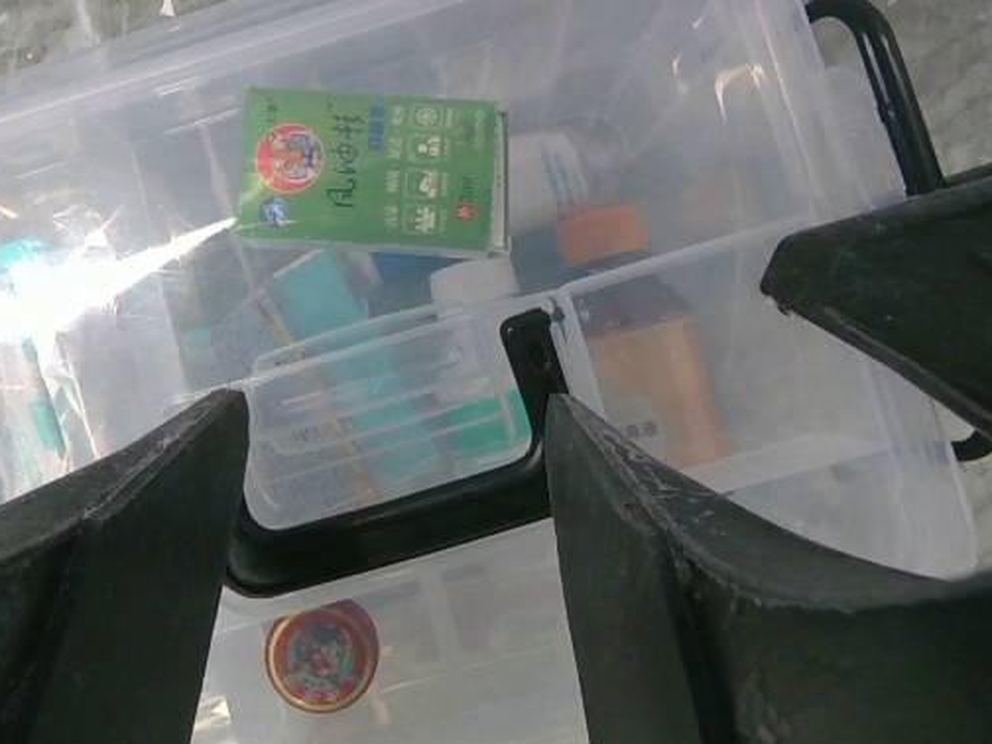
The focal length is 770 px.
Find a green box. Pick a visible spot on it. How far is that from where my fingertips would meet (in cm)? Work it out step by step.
Where the fingertips would meet: at (435, 417), depth ≈ 14.9 cm
Green box: at (372, 199), depth ≈ 16.5 cm
Forward = object depth − fingertip depth = 16.5 − 14.9 = 1.6 cm
Right of the fingertips ≈ -1.3 cm
Down from the fingertips ≈ -4.4 cm
Total distance = √(forward² + right² + down²) = √(1.6² + (-1.3)² + (-4.4)²) = 4.9 cm
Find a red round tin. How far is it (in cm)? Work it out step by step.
Pixel: (321, 656)
Opposite edges: (270, 677), (379, 643)
Size in the image = √((379 − 270)² + (677 − 643)²) = 114 px
True size ≈ 2.4 cm
Depth = focal length × true size ÷ size in the image = 770 × 2.4 ÷ 114 = 16.2 cm
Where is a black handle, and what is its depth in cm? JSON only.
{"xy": [392, 536], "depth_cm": 15.2}
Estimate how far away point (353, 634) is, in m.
0.17
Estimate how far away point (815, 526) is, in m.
0.15
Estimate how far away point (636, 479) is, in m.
0.10
